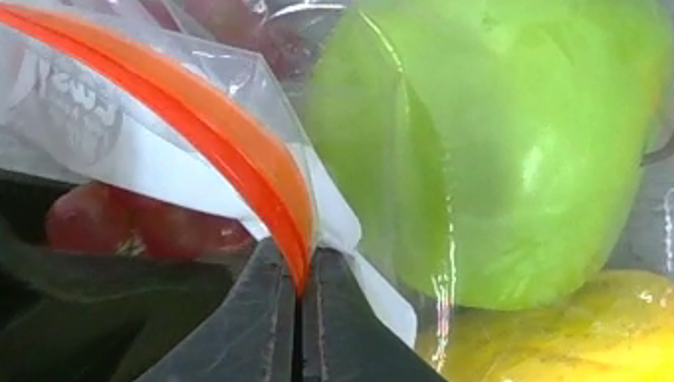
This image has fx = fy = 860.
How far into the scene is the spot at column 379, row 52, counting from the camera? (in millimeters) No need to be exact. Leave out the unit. 171
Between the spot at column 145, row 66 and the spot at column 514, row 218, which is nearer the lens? spot at column 145, row 66
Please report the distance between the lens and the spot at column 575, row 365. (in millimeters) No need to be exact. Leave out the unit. 170
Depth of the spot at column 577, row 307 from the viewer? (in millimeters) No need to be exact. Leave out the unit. 173
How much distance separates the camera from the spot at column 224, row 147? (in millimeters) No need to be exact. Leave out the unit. 119
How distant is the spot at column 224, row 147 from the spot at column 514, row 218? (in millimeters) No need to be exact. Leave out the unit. 62
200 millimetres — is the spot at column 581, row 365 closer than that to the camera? yes
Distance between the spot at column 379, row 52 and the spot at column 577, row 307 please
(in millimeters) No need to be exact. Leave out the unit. 65
